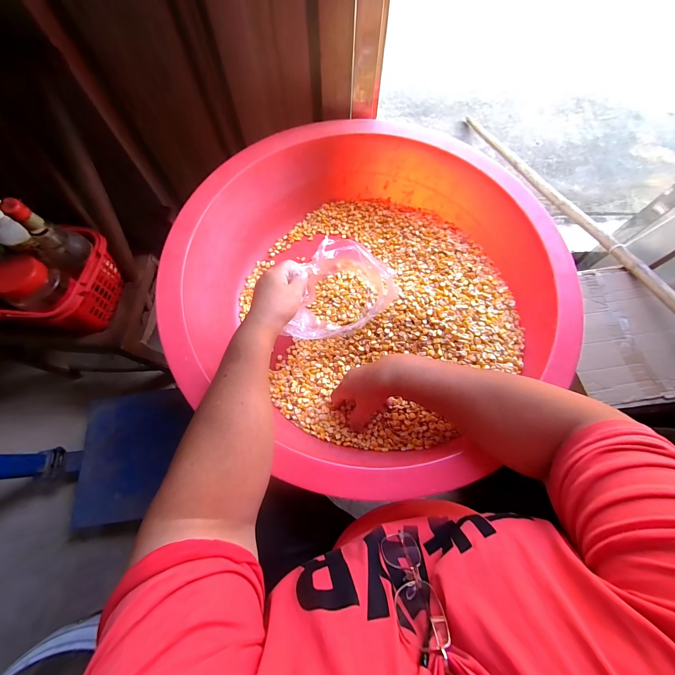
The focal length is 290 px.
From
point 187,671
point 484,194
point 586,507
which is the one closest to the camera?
point 187,671

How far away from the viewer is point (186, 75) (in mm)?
505

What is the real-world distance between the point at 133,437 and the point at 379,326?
70.8 centimetres

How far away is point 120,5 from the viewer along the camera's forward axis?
0.429 m

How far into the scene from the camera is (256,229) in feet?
1.843

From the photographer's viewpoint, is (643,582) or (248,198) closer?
(643,582)

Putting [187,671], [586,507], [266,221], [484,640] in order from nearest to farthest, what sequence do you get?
[187,671], [484,640], [586,507], [266,221]

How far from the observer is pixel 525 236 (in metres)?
0.471

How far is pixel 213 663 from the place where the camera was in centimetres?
17.2

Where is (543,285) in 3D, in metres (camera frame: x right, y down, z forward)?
(0.320, -0.081, 0.448)

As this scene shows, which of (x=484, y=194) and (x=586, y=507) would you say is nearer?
(x=586, y=507)

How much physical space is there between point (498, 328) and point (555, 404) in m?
0.181

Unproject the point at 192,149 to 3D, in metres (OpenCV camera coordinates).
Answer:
(-0.312, -0.403, 0.622)

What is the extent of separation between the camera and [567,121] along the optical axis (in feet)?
3.920

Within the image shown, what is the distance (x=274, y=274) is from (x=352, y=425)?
0.248 m

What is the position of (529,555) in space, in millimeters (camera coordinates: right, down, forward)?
(154, 175, 232)

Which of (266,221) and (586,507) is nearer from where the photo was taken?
(586,507)

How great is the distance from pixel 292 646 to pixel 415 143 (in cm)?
65.9

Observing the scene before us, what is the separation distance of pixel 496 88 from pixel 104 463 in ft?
6.279

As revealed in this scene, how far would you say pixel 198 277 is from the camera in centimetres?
45.8

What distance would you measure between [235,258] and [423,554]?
522 mm

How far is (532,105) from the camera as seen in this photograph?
1219 mm

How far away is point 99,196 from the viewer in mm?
542
